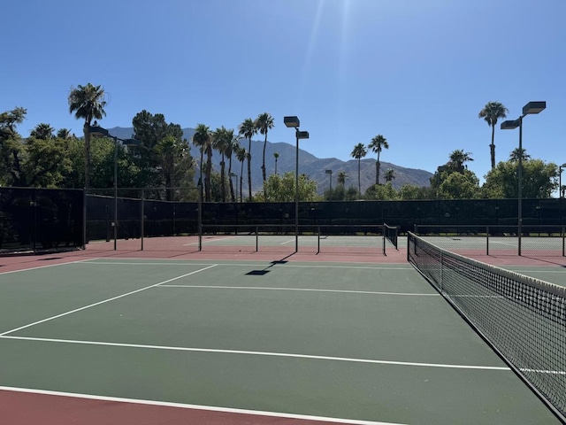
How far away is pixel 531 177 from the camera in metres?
52.8

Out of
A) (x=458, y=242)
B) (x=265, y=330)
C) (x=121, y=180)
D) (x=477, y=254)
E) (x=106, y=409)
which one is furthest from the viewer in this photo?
(x=121, y=180)

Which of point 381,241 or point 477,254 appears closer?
point 477,254

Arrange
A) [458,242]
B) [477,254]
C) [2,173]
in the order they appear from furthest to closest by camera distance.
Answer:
1. [2,173]
2. [458,242]
3. [477,254]

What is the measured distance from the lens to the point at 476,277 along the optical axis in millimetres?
8719

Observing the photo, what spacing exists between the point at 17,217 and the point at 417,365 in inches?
793

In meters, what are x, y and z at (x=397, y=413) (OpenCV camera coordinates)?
(1.05, 1.85, 3.76)

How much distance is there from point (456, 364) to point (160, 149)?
2130 inches

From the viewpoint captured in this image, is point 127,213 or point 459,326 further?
point 127,213

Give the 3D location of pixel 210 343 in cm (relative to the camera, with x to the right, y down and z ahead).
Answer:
(-104, 189, 589)

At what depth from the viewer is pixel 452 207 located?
36.5 meters

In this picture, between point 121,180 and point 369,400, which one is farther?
point 121,180

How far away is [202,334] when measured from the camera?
20.9 ft

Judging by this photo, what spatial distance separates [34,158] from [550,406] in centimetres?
4594

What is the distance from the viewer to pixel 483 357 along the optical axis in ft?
17.4

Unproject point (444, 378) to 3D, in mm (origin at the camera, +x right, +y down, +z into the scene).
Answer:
(1812, 1861, 4594)

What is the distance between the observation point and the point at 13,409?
3887 millimetres

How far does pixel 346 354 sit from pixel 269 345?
3.60 feet

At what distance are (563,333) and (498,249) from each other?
1755 cm

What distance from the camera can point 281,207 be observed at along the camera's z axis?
3872 centimetres

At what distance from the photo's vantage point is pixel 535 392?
4.20 m

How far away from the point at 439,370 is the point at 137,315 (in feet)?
17.3

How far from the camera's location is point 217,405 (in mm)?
3939
